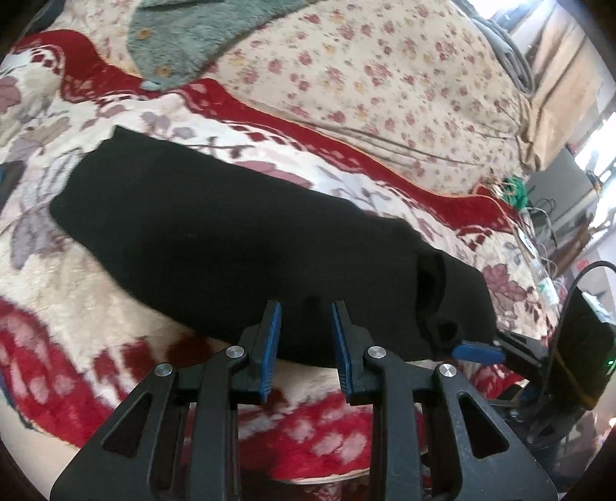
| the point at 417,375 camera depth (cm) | 6.9 |
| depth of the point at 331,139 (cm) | 41.7 |
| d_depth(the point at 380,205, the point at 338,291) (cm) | 13.8 |
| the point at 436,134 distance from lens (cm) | 46.0 |
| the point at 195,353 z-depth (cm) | 12.1 |
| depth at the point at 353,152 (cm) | 41.6 |
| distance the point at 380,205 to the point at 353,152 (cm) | 17.0 |
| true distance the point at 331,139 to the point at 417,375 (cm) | 43.5 |
